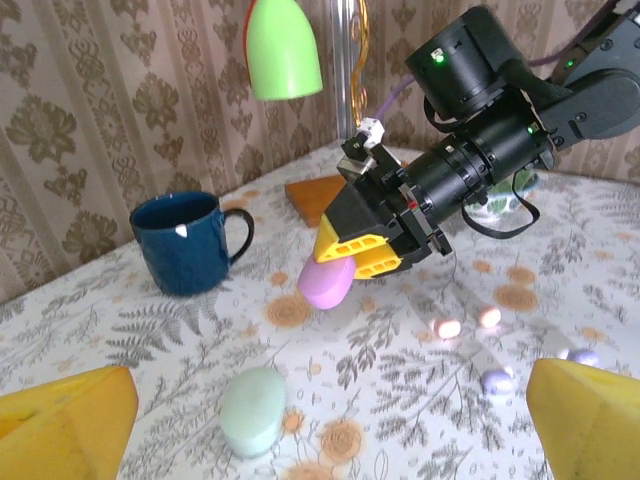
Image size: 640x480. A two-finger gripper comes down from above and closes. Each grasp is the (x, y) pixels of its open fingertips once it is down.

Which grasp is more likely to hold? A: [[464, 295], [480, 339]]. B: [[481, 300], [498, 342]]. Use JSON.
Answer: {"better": "B", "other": "slips"}

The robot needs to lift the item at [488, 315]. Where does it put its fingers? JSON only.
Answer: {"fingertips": [[479, 299], [499, 344]]}

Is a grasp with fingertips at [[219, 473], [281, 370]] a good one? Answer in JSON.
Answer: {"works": true}

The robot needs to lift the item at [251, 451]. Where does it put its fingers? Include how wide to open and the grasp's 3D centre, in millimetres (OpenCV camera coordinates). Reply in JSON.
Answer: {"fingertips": [[215, 416], [301, 415]], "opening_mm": 62, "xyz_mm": [-47, 126, 277]}

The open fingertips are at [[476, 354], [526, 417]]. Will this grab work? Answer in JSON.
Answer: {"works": true}

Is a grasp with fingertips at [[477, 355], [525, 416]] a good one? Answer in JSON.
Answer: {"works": true}

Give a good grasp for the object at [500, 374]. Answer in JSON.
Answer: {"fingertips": [[483, 360], [515, 408]]}

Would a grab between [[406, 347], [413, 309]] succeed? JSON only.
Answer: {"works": false, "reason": "misses"}

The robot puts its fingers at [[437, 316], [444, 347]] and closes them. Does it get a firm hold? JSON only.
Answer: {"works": true}

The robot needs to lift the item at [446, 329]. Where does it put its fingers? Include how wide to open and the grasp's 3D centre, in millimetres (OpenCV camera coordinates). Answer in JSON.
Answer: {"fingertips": [[419, 315], [473, 349]], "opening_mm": 56, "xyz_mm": [106, 79, 339]}

